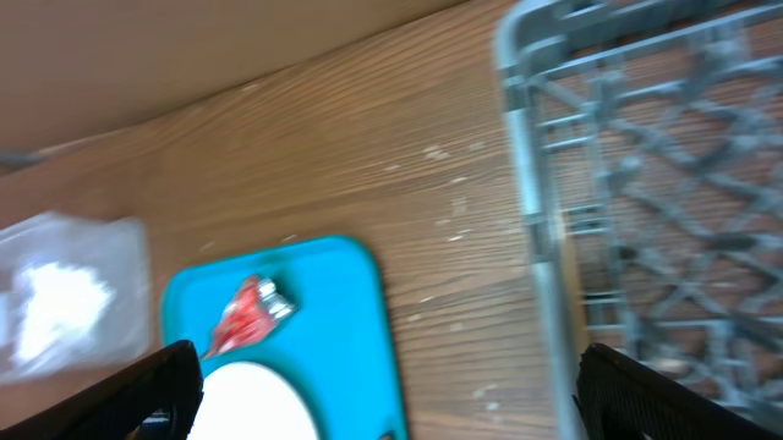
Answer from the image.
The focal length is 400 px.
Relative to my fingertips, how far to the side is the red foil wrapper (millimeters)? Return JSON. Count right as positive.
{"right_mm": -129}
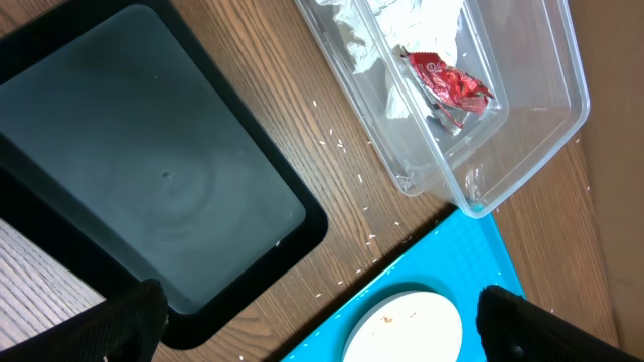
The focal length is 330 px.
Relative to my fingertips, how far to the side is the black tray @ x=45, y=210 (millimeters)? Return JSON. Use signs: + is right.
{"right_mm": -226}
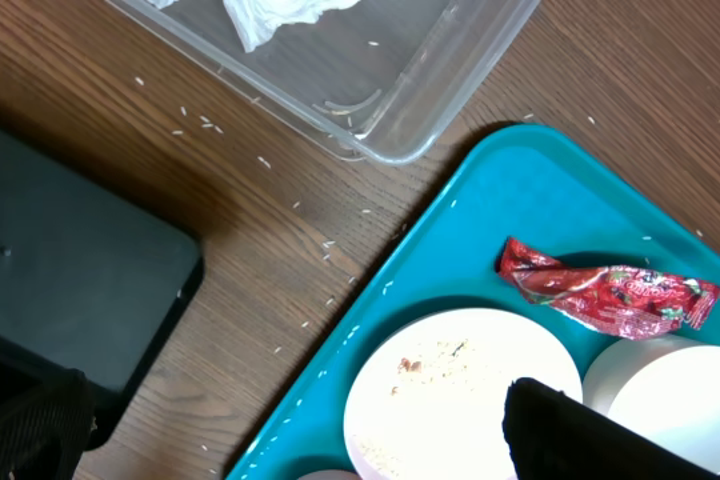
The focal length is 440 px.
Relative to my fingertips, how far to the side is the red foil wrapper (millimeters)? Return JSON. Positive means right.
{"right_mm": 233}
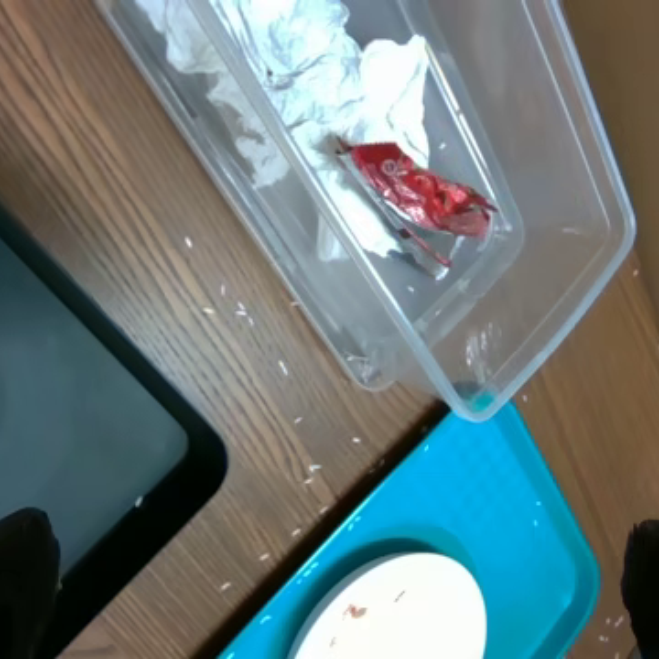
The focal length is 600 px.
Relative to my fingertips, how far to the side is the red foil wrapper (millimeters)? Return JSON. Use signs: + is right.
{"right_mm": 61}
